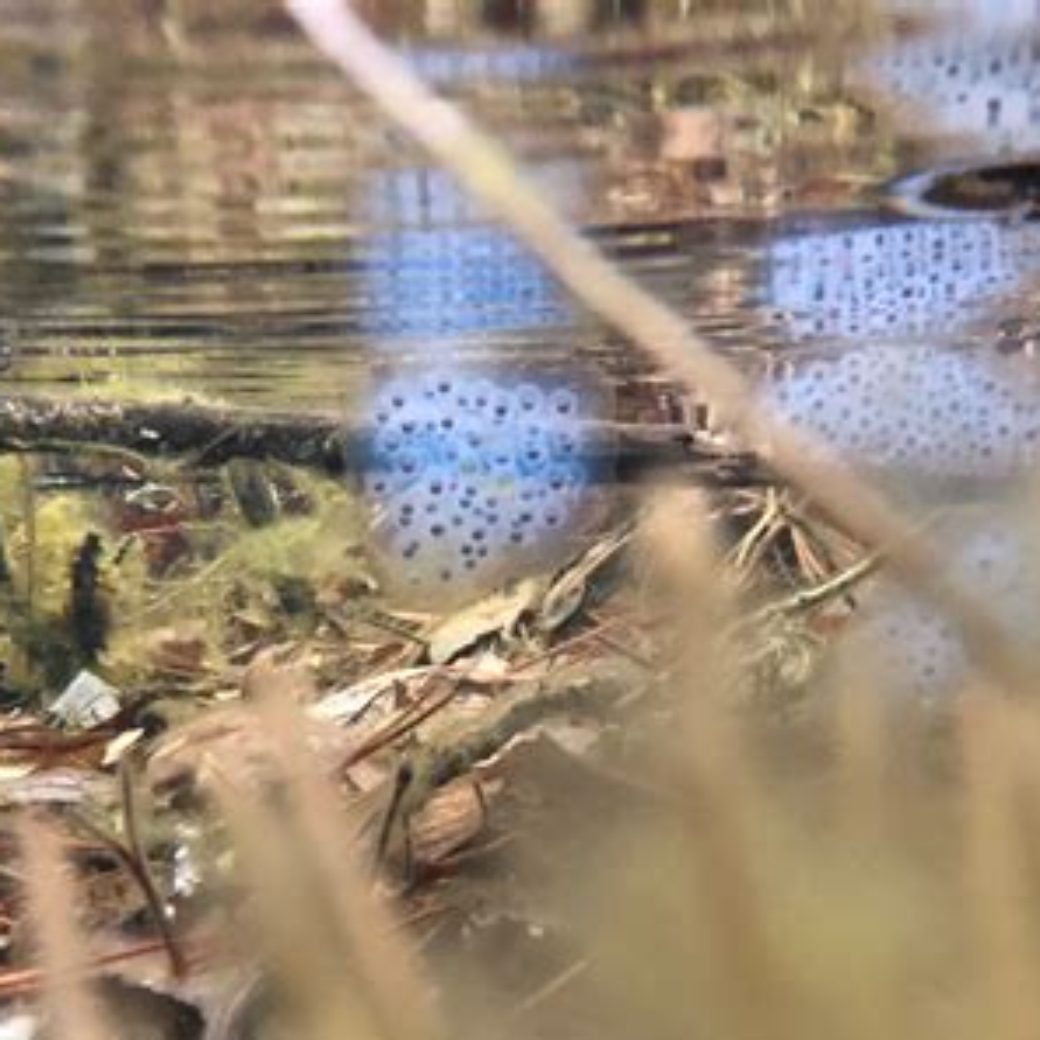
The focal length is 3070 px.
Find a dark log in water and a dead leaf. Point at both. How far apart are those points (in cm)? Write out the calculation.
Dark log in water: at (78, 425), depth: about 126.5 cm
Dead leaf: at (484, 618), depth: about 120.2 cm
Offset across the image: about 18.3 cm
Depth offset = 126.5 - 120.2 = 6.3 cm
Total distance = sqrt(offset across the image^2 + depth offset^2) = sqrt(18.3^2 + 6.3^2) = 19.4 cm
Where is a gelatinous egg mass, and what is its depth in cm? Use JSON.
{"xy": [957, 355], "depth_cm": 126.5}
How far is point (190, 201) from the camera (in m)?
1.23
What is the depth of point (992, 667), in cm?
98.6
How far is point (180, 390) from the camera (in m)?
1.26
